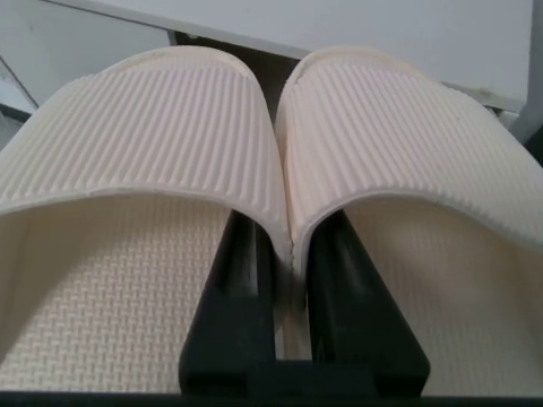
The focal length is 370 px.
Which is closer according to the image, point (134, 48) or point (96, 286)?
point (96, 286)

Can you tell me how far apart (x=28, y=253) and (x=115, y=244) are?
1.24 inches

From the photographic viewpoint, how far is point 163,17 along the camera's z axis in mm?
337

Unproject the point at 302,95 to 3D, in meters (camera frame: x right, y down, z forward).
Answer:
(0.012, -0.043, 0.150)

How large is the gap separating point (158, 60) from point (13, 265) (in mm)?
109

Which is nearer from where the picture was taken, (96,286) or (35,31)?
(96,286)

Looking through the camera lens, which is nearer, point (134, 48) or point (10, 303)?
point (10, 303)

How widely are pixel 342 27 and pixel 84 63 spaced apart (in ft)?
0.976

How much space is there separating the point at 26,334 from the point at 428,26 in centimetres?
36.0

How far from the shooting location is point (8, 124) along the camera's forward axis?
4.538ft

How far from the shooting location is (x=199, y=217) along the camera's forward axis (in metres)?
0.157

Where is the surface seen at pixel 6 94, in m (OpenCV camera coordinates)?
(-0.924, -0.381, 1.257)

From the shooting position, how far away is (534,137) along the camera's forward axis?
637 mm

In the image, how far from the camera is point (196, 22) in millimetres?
333

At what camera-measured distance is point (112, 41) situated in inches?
15.03

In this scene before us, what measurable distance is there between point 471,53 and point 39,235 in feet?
1.100

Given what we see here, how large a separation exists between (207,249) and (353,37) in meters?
0.254

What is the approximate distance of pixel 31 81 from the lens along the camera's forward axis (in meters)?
0.494

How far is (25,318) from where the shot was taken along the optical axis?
0.436 feet

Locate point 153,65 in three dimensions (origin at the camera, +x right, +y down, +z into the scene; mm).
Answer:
(-55, -64, 170)

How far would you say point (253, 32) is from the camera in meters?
0.326
